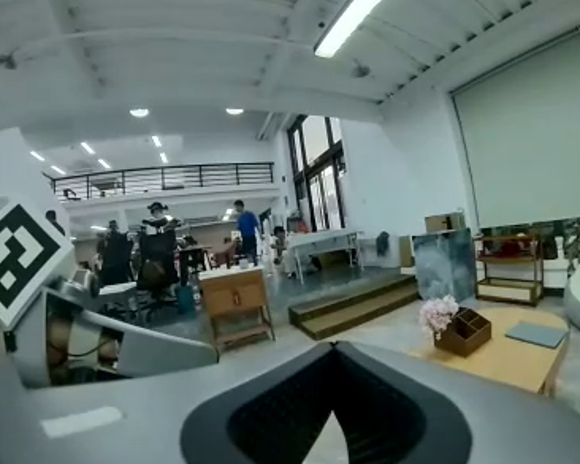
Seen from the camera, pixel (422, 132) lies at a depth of 2.634 m.
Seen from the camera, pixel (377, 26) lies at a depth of 1.679 m.
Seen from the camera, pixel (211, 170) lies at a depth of 5.366 m.
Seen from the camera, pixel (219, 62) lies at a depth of 2.159 m.
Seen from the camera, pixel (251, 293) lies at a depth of 2.187 m.
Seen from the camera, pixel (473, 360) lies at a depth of 0.618 m.
